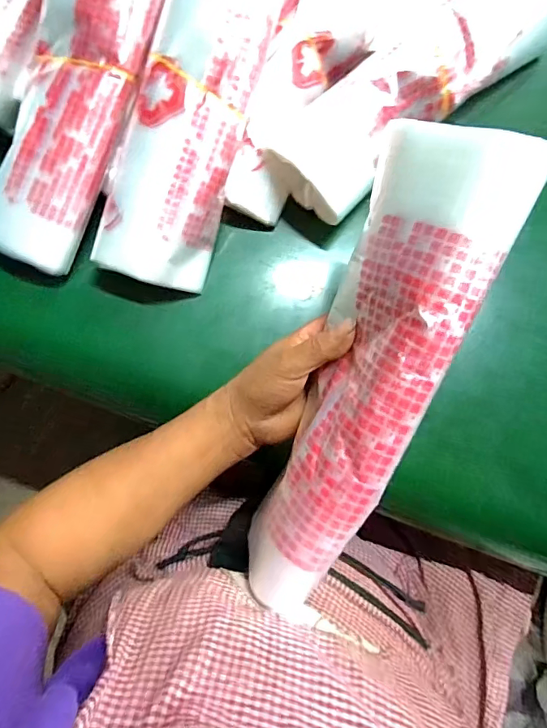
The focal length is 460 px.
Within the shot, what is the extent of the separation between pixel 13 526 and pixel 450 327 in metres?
0.305

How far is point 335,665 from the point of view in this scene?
0.278 meters

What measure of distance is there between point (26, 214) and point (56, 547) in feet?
0.837

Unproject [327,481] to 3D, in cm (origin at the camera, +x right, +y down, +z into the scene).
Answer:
(3.1, 6.7, 28.2)

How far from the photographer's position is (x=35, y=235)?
1.208 feet

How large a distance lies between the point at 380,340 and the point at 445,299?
44mm

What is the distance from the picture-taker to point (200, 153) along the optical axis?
1.133 feet

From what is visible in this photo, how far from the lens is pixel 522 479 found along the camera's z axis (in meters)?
0.385

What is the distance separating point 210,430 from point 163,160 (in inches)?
8.33

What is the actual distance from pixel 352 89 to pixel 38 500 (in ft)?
1.330

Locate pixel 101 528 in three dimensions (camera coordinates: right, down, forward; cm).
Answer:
(-11.7, 10.9, 32.3)

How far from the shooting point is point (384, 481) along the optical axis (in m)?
0.275

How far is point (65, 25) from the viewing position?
1.111ft

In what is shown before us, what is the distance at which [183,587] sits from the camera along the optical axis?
0.299m

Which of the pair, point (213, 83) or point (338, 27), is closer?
point (213, 83)

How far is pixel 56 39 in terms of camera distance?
343 mm

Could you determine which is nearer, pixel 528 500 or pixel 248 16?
pixel 248 16

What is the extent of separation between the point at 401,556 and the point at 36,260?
0.453 metres

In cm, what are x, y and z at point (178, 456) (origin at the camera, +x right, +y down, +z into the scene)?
(-6.9, 6.4, 33.8)

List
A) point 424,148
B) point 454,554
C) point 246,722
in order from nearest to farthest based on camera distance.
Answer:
point 246,722 → point 424,148 → point 454,554

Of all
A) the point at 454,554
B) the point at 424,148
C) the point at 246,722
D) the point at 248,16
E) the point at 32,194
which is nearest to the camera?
the point at 246,722

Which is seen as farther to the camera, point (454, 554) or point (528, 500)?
point (454, 554)

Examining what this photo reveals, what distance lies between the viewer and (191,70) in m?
0.329
